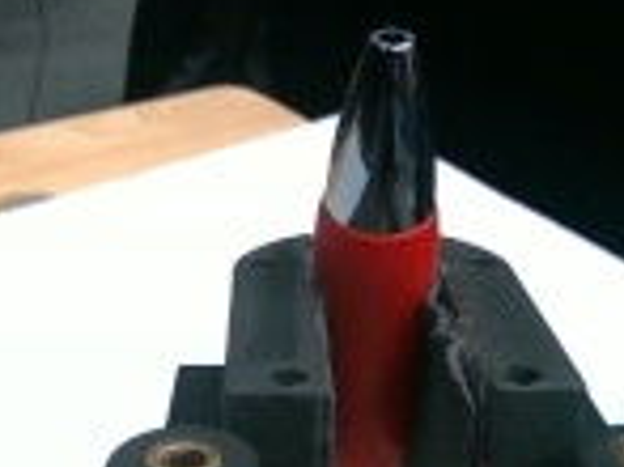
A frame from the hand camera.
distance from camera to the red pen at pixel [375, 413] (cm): 9.5
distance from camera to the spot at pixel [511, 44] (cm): 121.4
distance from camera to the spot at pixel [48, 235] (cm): 42.6
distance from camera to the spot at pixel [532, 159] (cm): 120.5
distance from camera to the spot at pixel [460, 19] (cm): 126.4
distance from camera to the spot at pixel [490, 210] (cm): 57.1
